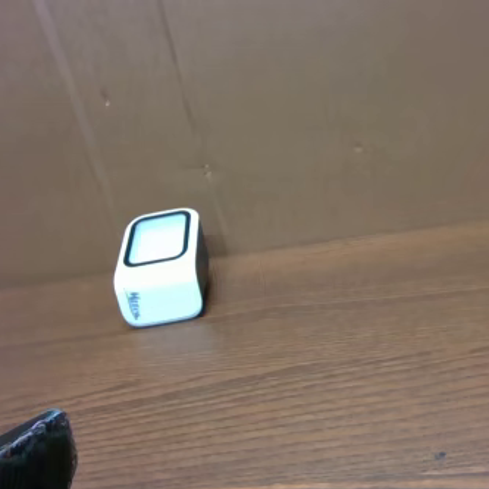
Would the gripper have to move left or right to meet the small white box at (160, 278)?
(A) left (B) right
(A)
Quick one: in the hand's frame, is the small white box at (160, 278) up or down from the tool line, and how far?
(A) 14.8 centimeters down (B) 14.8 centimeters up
(A)
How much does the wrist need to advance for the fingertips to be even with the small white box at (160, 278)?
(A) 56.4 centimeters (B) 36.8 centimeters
(B)
